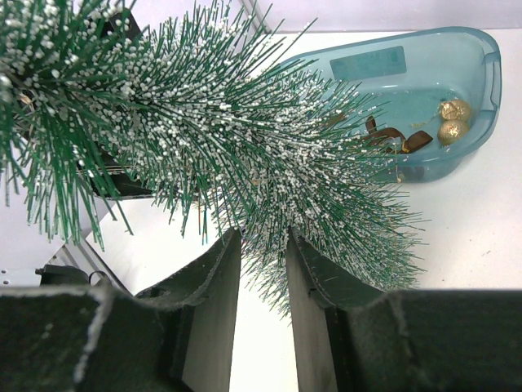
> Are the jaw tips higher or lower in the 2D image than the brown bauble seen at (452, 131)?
In the 2D image, the jaw tips appear lower than the brown bauble seen at (452, 131).
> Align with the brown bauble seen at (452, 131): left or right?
Right for the brown bauble seen at (452, 131).
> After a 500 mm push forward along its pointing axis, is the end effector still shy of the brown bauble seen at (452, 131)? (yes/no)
No
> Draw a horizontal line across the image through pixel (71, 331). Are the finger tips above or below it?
The finger tips appear above pixel (71, 331) in the image.
